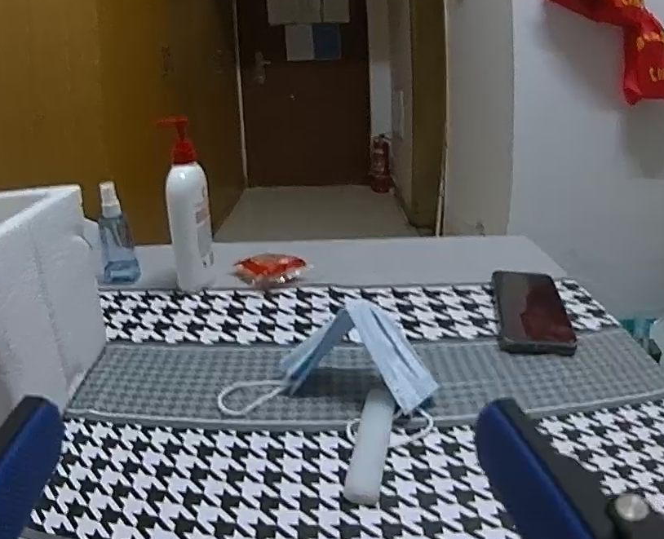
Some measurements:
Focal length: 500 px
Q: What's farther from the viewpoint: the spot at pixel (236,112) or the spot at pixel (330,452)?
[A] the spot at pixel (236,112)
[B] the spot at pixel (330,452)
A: A
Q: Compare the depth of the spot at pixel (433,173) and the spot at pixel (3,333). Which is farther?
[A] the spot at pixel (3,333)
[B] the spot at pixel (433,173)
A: B
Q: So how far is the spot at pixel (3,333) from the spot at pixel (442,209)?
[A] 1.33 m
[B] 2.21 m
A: B
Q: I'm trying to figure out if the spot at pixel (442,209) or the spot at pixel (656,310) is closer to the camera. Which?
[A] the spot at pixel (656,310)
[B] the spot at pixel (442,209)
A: A
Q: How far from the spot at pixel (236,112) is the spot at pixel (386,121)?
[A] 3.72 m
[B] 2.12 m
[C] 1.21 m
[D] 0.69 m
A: C
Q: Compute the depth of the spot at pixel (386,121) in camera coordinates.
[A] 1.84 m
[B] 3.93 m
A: B
